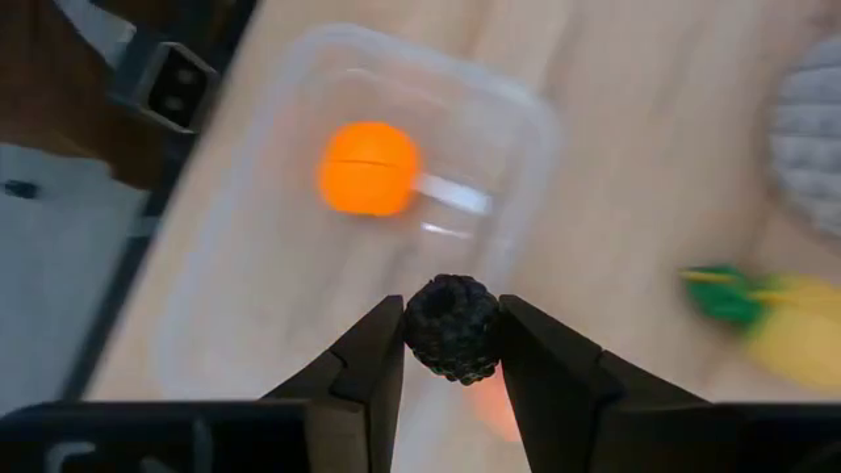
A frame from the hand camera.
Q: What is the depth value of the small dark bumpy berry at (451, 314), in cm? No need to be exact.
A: 10 centimetres.
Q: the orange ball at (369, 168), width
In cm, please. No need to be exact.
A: 5 centimetres.
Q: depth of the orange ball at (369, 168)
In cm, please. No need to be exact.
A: 21 centimetres.
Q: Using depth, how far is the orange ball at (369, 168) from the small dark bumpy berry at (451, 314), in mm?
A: 127 millimetres.
